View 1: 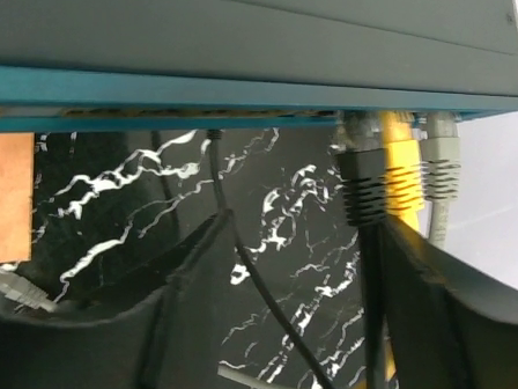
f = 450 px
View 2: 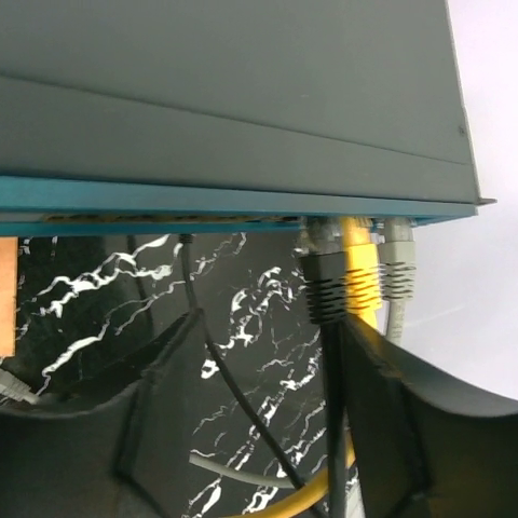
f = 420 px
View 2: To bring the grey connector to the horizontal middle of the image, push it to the right.
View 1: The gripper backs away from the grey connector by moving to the right.
